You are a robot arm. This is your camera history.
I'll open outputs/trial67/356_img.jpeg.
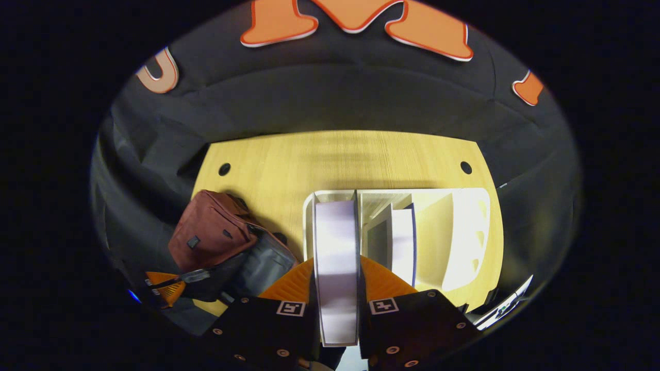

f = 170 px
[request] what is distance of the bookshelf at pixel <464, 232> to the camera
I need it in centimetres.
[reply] 22.5
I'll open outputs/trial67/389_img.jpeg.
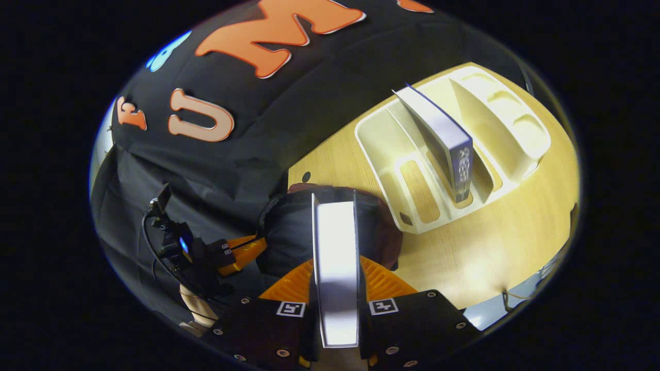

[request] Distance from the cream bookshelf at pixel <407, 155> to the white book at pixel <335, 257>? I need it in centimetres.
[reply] 38.3
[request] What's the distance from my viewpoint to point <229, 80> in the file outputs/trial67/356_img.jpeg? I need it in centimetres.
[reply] 22.0
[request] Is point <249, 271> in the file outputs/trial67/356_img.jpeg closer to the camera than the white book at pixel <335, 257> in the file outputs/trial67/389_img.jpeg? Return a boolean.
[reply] False
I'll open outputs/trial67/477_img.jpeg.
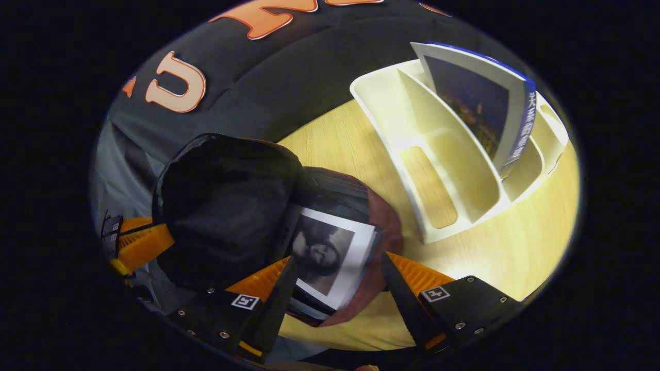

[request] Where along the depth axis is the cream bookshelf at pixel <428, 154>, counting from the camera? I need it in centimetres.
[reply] 27.4
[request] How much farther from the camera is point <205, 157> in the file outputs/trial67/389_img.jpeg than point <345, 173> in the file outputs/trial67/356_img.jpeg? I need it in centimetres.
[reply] 8.6
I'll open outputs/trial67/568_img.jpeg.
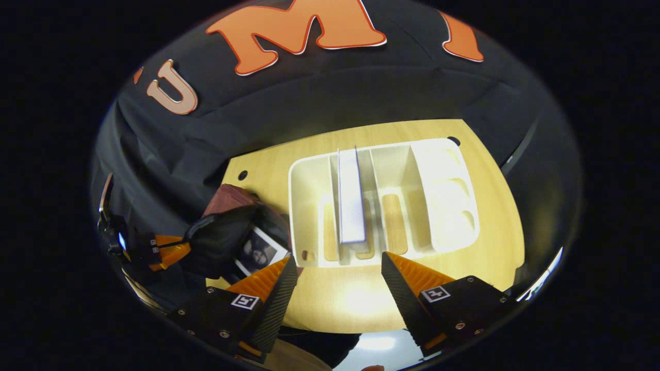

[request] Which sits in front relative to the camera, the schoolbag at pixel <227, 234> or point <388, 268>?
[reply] point <388, 268>
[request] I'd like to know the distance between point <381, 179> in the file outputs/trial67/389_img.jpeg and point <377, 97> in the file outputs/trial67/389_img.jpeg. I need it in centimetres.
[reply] 41.6
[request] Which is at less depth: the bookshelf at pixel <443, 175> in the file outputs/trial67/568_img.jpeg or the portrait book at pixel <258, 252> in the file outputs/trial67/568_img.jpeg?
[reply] bookshelf
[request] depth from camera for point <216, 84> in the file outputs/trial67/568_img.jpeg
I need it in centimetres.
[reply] 28.4
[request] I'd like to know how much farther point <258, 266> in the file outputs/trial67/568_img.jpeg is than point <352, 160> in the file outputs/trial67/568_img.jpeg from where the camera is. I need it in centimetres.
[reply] 12.4
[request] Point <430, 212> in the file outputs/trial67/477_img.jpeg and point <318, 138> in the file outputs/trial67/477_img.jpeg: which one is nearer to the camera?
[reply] point <430, 212> in the file outputs/trial67/477_img.jpeg
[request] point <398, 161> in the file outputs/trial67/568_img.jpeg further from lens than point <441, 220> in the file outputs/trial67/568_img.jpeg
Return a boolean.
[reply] True
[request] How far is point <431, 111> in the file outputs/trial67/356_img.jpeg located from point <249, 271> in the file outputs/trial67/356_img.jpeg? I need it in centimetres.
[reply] 64.0
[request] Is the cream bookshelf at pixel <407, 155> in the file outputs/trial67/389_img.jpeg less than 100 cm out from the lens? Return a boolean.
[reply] True
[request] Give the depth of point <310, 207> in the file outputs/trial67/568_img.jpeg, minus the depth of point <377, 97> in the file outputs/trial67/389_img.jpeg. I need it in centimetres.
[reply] -7.9
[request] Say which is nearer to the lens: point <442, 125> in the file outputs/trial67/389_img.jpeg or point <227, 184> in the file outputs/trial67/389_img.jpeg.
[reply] point <442, 125> in the file outputs/trial67/389_img.jpeg
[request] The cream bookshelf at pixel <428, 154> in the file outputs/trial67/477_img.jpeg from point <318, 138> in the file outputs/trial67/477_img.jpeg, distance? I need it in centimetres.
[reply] 32.5
